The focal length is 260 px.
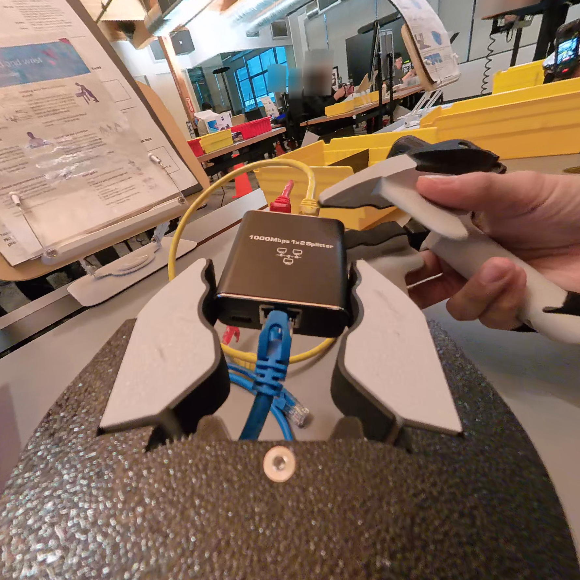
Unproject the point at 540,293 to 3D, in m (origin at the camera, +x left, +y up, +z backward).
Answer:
(-0.133, -0.002, -0.145)

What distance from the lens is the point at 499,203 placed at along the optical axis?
14.1cm

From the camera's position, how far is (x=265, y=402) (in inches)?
3.69

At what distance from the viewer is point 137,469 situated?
4.8 cm

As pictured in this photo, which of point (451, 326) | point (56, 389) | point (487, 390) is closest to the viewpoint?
point (487, 390)

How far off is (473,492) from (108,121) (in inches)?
22.10

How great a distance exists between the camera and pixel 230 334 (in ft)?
0.879

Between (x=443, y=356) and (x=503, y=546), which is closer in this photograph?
(x=503, y=546)

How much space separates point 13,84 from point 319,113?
3.725 meters

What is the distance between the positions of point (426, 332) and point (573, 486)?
14.1cm

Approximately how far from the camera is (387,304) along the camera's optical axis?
96 mm

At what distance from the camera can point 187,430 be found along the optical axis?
0.067 meters

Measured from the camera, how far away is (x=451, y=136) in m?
0.574

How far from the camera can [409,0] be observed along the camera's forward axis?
95.5 cm

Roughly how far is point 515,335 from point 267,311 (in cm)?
21.7

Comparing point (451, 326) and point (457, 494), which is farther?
point (451, 326)

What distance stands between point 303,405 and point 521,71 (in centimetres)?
158.9

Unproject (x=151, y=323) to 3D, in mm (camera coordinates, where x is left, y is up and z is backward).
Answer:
(46, -11, -85)

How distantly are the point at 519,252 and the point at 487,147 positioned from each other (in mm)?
548

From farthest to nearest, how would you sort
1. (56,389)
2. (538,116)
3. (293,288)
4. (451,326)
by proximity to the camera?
(538,116) > (56,389) > (451,326) > (293,288)

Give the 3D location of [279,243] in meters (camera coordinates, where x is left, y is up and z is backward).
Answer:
(0.006, 0.022, -0.121)

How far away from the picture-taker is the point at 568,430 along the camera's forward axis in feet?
0.520

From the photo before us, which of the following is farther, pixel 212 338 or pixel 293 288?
pixel 293 288
